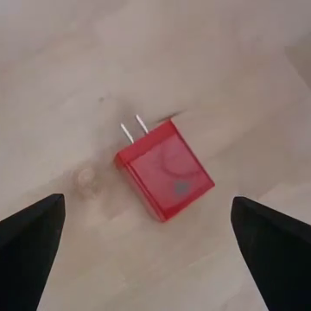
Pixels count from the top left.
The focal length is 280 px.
how far is the red plug at 164,169 away from the gripper tips About 7.9 centimetres straight-line.
